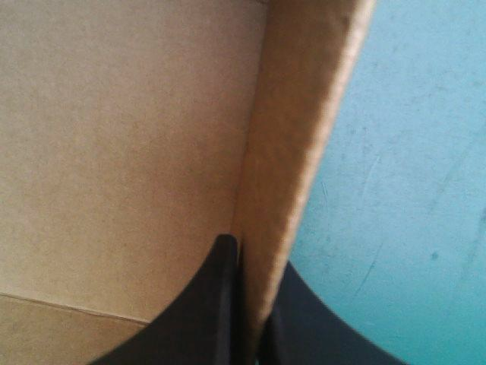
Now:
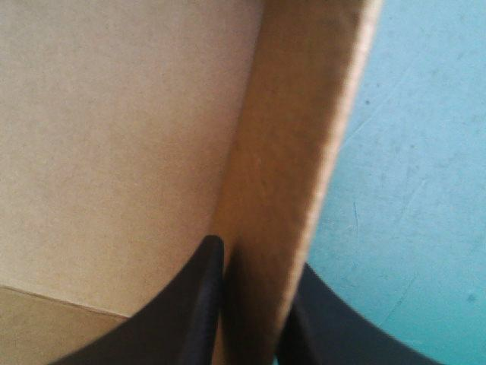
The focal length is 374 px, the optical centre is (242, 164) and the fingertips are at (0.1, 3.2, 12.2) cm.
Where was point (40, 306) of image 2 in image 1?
[39, 312]
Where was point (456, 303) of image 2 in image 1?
[421, 262]
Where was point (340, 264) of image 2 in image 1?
[316, 237]
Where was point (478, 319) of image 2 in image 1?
[442, 276]
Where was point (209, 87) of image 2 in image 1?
[198, 86]
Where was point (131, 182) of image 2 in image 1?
[121, 186]
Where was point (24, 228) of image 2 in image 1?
[16, 237]
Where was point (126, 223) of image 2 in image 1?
[118, 227]
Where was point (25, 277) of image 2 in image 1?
[21, 284]
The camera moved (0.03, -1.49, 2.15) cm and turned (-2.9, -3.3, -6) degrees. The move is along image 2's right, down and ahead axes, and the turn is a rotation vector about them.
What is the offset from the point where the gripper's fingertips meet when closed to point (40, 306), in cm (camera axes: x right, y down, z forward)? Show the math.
Match in image 1: (39, 312)
Lens distortion: small
Without the rotation = (39, 312) rotated by (2.9, 3.3, 6) degrees = (57, 267)
Disparity in y = 267 - 306 = -39 px
Pixels from centre = 267 - 164 = 103 px
Depth = (focal length · move down - pixels from centre · move ahead) / disparity = (374 · (-1.49) - 103 · 2.15) / (-39) = (-557.26 - 221.45) / (-39) = -778.71 / (-39) = 20.0 cm
Right of the camera ≈ -10.7 cm
Down from the camera ≈ 7.5 cm
Offset = (right, down, depth) - fingertips = (-10.7, 7.5, 20.0) - (0.1, 3.2, 12.2) = (-10.8, 4.3, 7.8) cm
Would the fingertips close on that exact spot? no
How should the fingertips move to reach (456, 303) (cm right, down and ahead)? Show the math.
Match in image 1: (421, 262)
Lens distortion: small
Without the rotation = (421, 262) rotated by (2.9, 3.3, 6) degrees = (435, 264)
Disparity in y = 264 - 303 = -39 px
Pixels from centre = 264 - 164 = 100 px
Depth = (focal length · move down - pixels from centre · move ahead) / disparity = (374 · (-1.49) - 100 · 2.15) / (-39) = (-557.26 - 215) / (-39) = -772.26 / (-39) = 19.8 cm
Right of the camera ≈ 11.2 cm
Down from the camera ≈ 7.2 cm
Offset = (right, down, depth) - fingertips = (11.2, 7.2, 19.8) - (0.1, 3.2, 12.2) = (11.1, 4.0, 7.6) cm
Would the fingertips close on that exact spot? no
